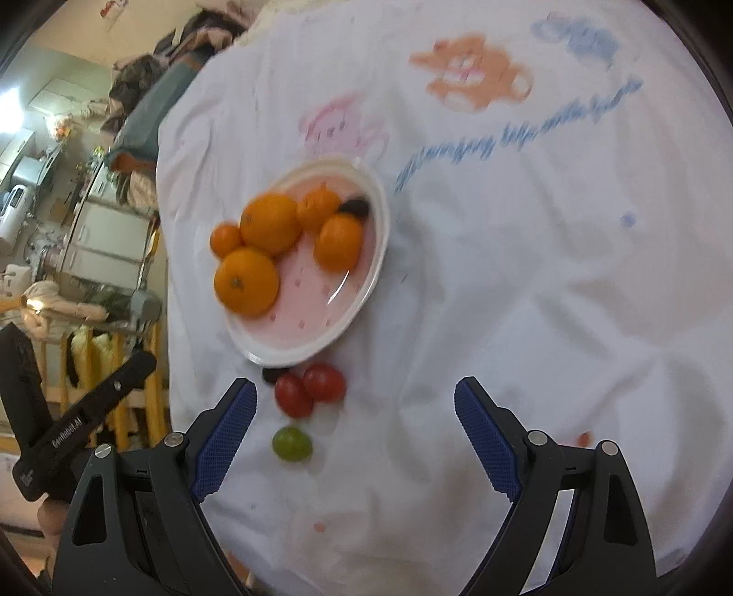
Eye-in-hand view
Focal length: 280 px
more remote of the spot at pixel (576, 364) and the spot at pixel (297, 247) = spot at pixel (297, 247)
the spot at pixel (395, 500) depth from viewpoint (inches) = 6
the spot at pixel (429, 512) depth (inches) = 5
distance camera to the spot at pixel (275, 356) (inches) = 9
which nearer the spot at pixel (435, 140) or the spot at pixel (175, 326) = spot at pixel (435, 140)
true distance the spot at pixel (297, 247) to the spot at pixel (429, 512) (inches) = 10
